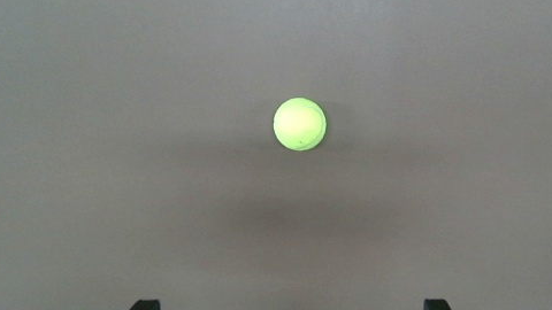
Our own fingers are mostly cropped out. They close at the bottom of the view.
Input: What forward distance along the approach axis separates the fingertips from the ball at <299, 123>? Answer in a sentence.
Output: Along the tool axis, the ball at <299, 123> sits beyond the tool tip by 15.1 in.
